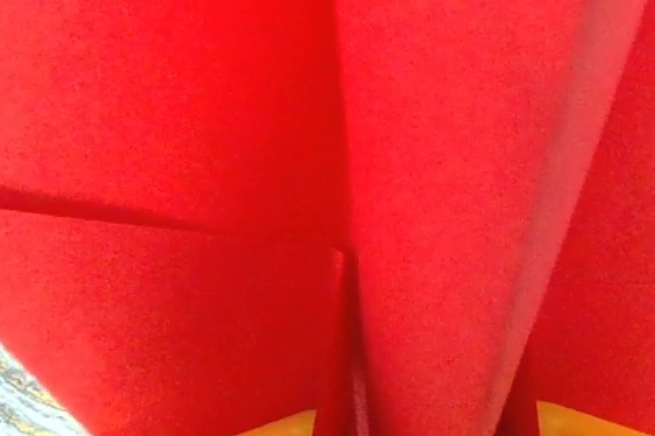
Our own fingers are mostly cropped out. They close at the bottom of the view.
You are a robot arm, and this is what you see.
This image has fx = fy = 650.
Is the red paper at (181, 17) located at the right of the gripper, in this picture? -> No
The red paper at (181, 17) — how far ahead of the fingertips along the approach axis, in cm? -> 0.7 cm
